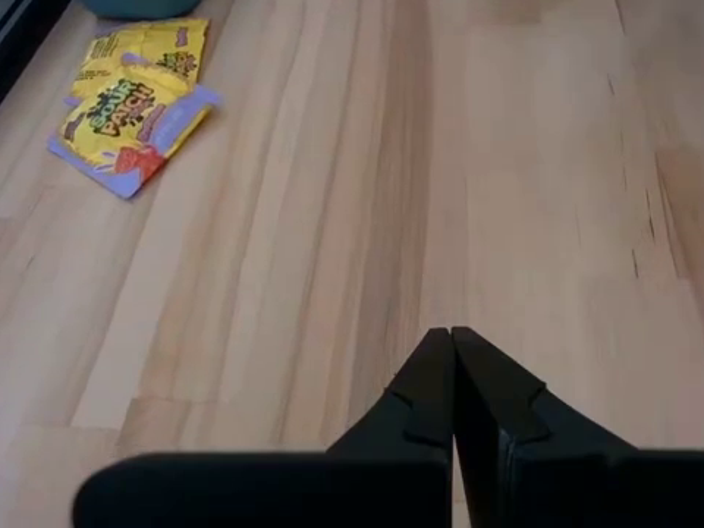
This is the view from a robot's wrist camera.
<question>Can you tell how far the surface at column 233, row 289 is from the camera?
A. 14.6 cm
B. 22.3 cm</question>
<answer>B. 22.3 cm</answer>
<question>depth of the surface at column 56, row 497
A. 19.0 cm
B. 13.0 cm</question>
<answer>A. 19.0 cm</answer>
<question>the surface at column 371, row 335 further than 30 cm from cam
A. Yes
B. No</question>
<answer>B. No</answer>
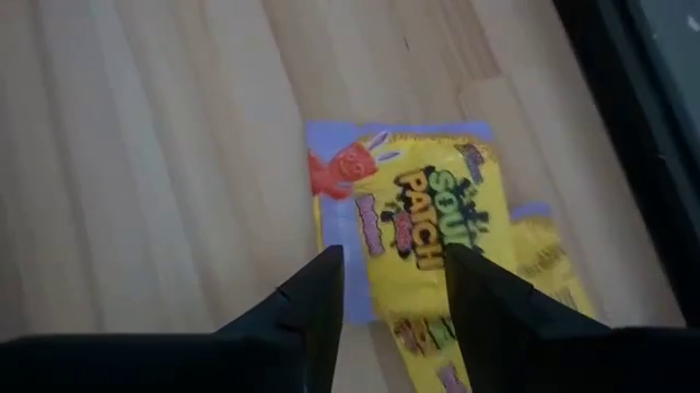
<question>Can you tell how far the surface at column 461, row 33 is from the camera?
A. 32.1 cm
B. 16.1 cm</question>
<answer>B. 16.1 cm</answer>
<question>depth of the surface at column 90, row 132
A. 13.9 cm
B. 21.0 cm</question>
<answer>A. 13.9 cm</answer>
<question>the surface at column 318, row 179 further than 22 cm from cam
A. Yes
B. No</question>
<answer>B. No</answer>
